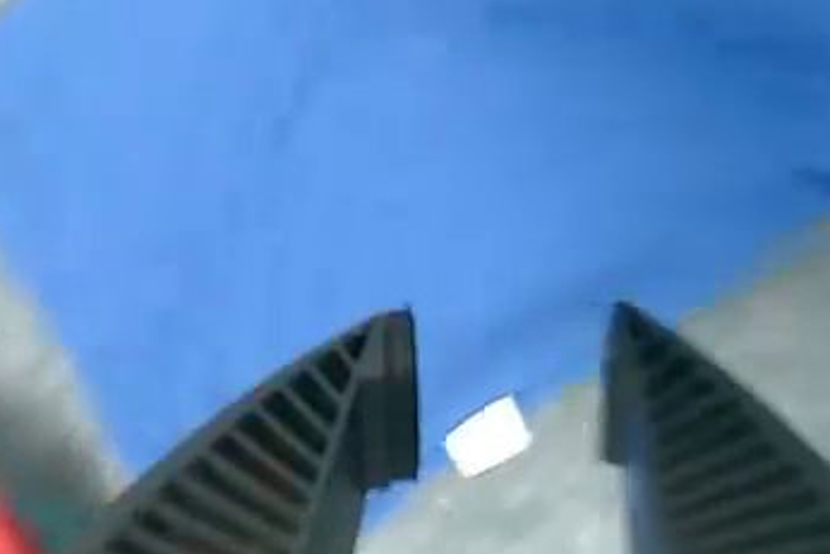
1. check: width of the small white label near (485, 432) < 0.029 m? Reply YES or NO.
YES
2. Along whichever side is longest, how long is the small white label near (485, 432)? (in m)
roughly 0.021 m
